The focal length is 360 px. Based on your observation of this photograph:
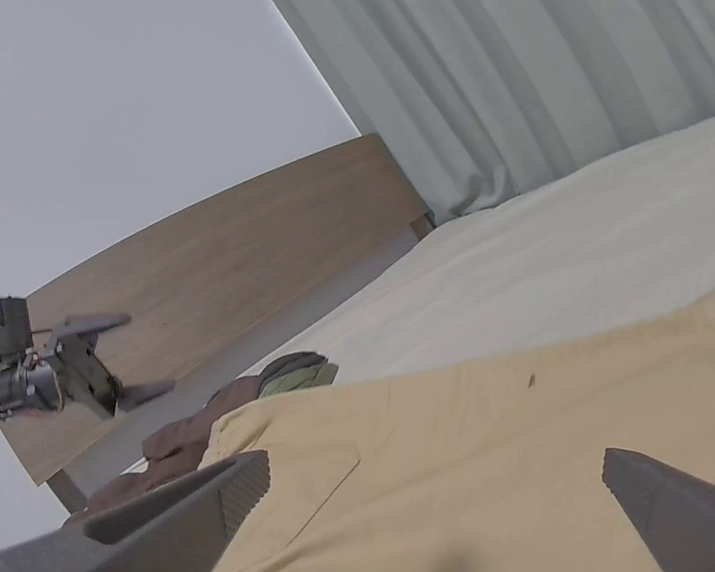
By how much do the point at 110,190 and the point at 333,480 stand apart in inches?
44.45

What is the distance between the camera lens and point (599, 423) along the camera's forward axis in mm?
152

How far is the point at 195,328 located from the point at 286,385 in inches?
22.82

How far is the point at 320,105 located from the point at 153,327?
1.011 m

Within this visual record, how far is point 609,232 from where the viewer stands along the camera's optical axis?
0.377m

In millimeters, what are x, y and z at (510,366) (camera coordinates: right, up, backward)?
(104, -57, -234)

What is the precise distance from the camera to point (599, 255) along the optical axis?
34.3cm

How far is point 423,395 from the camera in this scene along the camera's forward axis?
267mm

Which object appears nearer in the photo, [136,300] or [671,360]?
[671,360]

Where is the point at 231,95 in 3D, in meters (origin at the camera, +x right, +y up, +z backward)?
(-0.474, 0.673, -1.221)

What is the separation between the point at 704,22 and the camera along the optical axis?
1.489 ft

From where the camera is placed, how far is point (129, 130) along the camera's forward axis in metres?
1.045

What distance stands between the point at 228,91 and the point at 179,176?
0.379 meters

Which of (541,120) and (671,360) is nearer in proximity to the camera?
(671,360)

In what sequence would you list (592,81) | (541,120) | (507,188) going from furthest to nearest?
1. (507,188)
2. (541,120)
3. (592,81)

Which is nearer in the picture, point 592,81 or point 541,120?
point 592,81

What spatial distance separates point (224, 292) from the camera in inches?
40.48

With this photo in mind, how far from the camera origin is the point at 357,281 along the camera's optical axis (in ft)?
3.990

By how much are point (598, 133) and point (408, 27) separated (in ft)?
2.319

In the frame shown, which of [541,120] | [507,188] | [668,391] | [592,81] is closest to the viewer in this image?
[668,391]

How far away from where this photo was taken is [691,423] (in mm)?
114

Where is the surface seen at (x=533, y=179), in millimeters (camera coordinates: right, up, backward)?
(548, 338, -1034)

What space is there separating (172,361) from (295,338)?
1.092 ft
